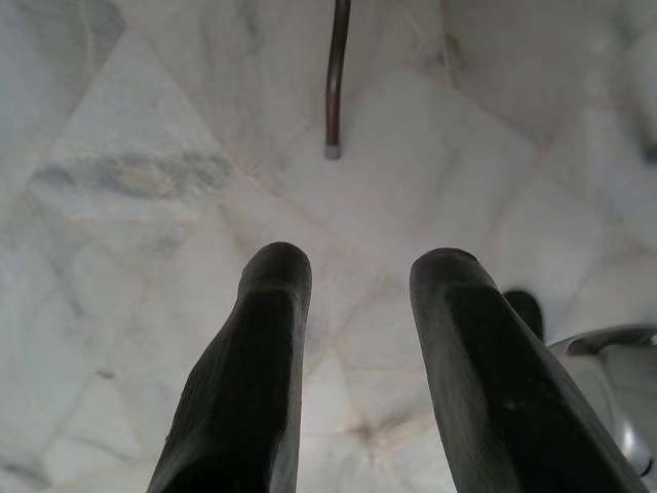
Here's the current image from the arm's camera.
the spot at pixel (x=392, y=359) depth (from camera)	66 cm
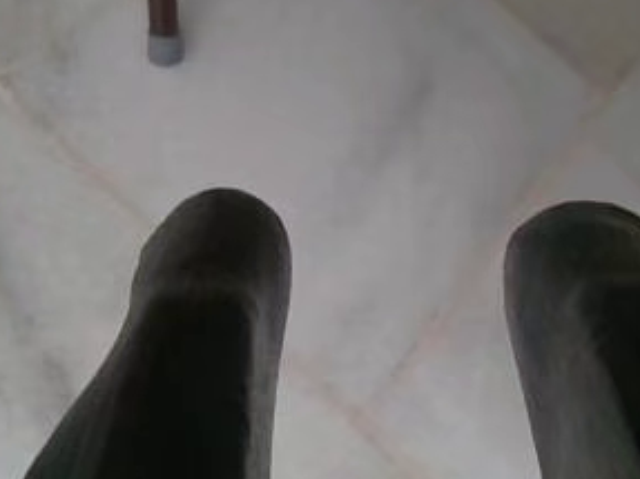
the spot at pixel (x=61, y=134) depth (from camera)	70 cm
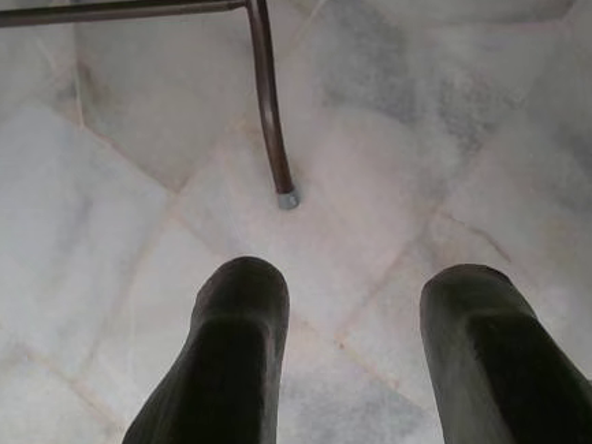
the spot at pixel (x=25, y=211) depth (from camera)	78 cm
